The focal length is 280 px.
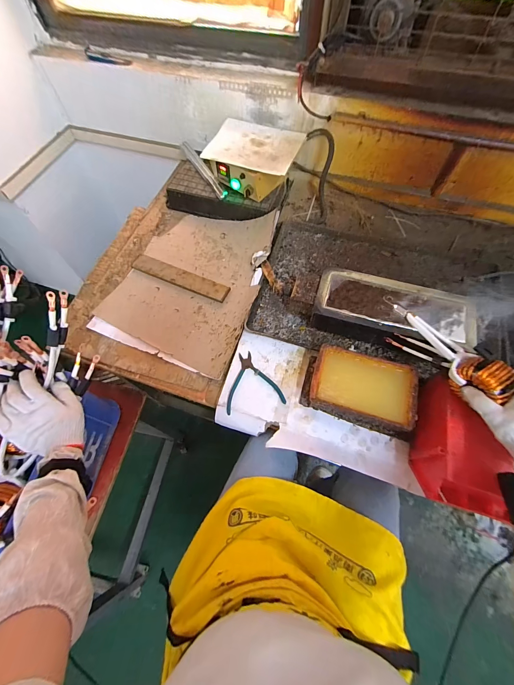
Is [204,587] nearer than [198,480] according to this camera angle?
Yes

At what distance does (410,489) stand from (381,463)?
0.063 metres

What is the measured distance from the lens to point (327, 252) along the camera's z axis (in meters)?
0.814

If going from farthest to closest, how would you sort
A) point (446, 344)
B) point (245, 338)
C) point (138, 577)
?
point (138, 577) > point (245, 338) > point (446, 344)

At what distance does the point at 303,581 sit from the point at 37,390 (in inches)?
22.16

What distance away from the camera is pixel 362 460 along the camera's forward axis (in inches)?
21.75

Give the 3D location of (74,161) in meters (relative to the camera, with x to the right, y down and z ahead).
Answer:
(-0.734, -0.728, 1.127)

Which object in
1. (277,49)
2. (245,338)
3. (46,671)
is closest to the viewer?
(46,671)

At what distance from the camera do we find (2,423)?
0.451 meters

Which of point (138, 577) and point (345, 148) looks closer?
point (345, 148)

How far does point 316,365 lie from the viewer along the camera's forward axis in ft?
1.934

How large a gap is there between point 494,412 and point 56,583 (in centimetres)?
59.9

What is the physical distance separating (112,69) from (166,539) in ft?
5.656

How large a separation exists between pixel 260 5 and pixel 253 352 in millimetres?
901

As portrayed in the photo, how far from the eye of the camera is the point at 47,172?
1.064 metres

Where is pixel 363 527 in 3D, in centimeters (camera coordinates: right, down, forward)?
(19.7, 34.2, 51.8)

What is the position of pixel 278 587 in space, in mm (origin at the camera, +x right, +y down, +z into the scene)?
(34, 377, 433)

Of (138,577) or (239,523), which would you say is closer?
(239,523)

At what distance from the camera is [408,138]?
0.790 metres

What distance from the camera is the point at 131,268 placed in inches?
32.61

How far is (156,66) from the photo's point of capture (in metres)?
0.873

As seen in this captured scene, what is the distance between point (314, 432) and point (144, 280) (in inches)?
24.00

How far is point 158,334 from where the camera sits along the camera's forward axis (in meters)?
0.736
